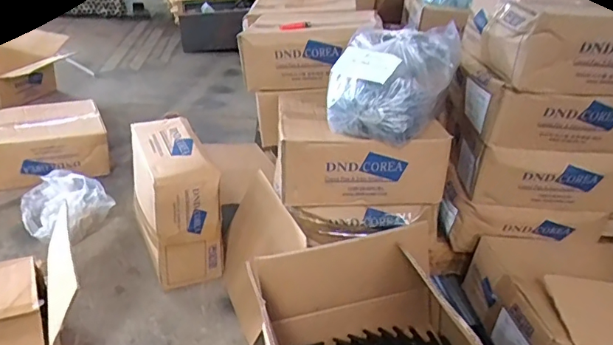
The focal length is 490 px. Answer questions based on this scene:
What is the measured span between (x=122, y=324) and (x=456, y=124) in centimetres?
87.3

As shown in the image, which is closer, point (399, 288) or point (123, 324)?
point (399, 288)

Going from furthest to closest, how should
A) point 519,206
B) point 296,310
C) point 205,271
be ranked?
point 205,271, point 519,206, point 296,310

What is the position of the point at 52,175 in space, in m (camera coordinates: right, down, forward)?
(-0.679, 0.008, 1.321)

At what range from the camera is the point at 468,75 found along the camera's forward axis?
3.505ft

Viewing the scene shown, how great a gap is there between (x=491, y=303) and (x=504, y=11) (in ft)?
1.95

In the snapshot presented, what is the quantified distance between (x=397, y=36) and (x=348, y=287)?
0.52 meters

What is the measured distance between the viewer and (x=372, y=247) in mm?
869

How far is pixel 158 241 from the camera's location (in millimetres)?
1050

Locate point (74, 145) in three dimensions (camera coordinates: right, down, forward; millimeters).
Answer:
(-691, -81, 1475)

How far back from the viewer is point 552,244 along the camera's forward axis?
1.03 metres

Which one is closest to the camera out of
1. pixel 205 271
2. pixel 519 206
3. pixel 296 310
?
pixel 296 310

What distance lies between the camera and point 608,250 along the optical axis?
1.02m

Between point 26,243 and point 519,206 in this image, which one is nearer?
point 519,206

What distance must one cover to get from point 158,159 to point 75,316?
0.36 meters

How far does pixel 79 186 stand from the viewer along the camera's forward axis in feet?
4.08

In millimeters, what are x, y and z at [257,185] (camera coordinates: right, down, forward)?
(-114, 29, 1157)

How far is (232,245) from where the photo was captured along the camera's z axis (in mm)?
1152

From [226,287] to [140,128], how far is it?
1.463 ft

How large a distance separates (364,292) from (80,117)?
1.16 m

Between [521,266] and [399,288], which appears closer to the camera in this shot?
[399,288]

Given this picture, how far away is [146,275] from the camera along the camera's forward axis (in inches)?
45.58

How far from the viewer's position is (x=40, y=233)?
45.73 inches
